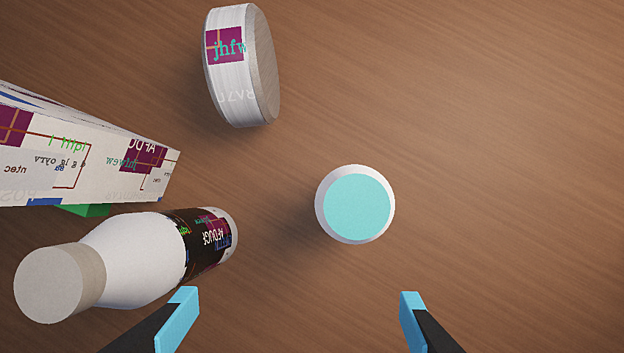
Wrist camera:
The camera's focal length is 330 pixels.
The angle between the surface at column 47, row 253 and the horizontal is 0 degrees.
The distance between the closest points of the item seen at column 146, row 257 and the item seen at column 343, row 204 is 7.8 cm.
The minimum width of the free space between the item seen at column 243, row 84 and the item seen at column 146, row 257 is 6.7 cm.
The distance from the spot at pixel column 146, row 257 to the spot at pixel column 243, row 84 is 11.5 cm.
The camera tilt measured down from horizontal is 83 degrees.
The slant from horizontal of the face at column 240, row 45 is 2 degrees.
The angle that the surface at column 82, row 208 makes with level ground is 1 degree.
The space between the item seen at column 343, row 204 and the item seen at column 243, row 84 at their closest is 6.2 cm.
